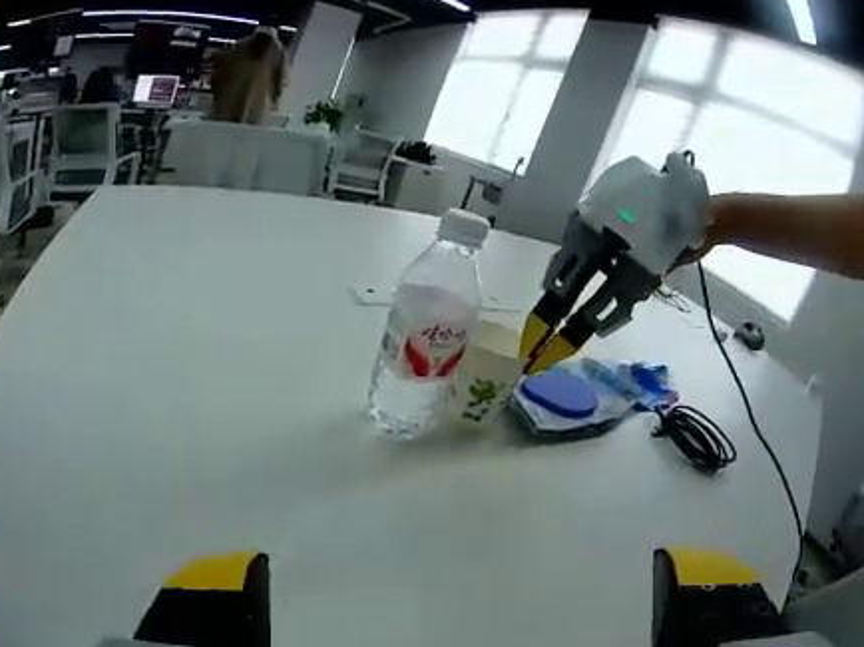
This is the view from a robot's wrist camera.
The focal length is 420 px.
**Question:** Find the distance between the bottle located at 438,287 and the camera. Give it in centimetres. Use a full sentence.
**Answer:** Seen from the camera, the bottle located at 438,287 lies at a depth of 26.9cm.

**Question:** width check, the bottle located at 438,287 vs 9.6cm: is it wider
(Y/N)
**Answer:** N

**Question:** depth of the paper cup located at 492,367
Give it in centimetres. Use a full sentence.
**Answer:** The depth of the paper cup located at 492,367 is 32.7cm.

